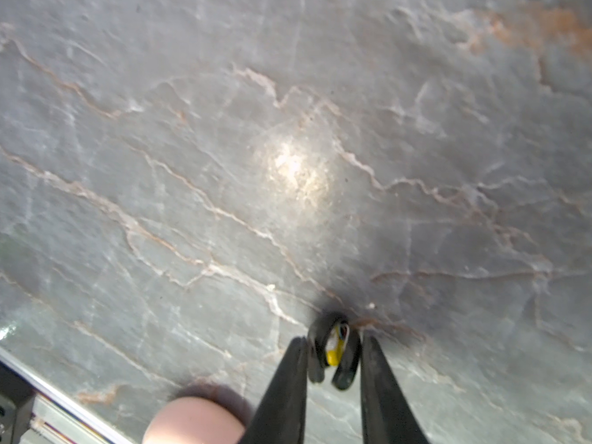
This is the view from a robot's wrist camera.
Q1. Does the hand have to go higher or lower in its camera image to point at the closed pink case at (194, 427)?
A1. Down

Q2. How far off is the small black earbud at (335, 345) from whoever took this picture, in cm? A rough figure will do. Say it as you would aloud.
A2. Nine centimetres

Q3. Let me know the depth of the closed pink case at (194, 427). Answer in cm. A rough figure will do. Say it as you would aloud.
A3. Twelve centimetres

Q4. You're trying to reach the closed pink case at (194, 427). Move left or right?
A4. Left

